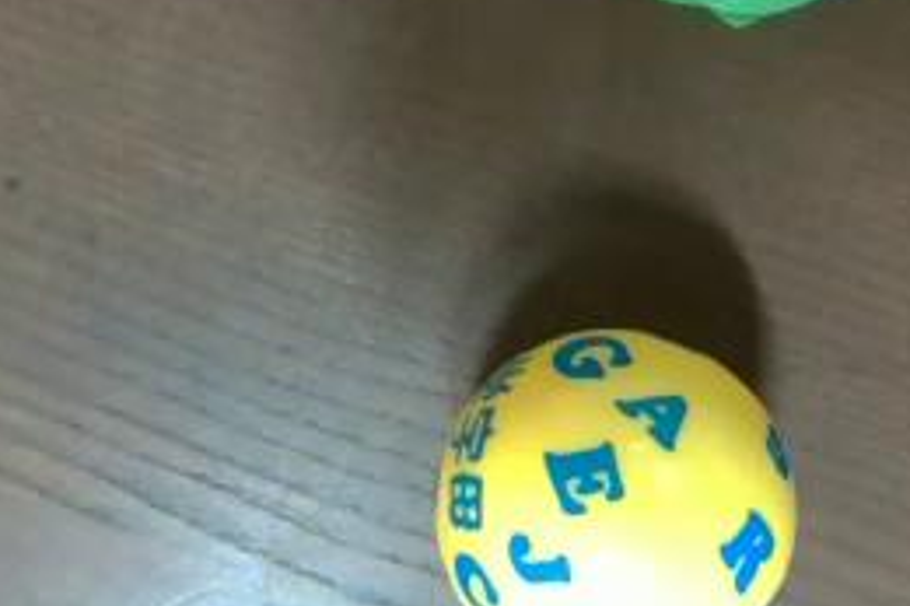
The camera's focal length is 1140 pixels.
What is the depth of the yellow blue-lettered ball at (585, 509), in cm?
19.8
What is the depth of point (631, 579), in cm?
18.3
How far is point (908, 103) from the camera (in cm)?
24.5
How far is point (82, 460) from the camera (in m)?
0.24
